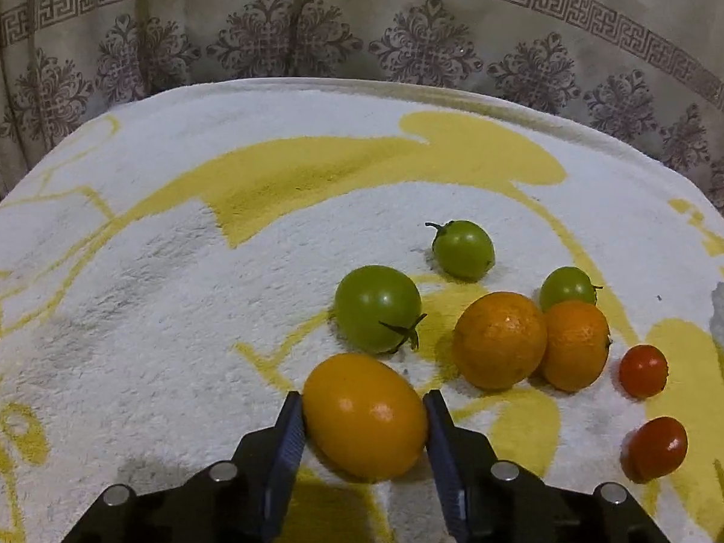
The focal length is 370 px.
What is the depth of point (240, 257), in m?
0.170
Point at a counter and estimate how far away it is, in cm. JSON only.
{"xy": [127, 301], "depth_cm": 14.5}
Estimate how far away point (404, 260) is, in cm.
18.8
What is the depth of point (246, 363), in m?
0.138
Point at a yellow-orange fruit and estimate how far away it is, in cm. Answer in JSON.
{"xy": [365, 424], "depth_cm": 10.3}
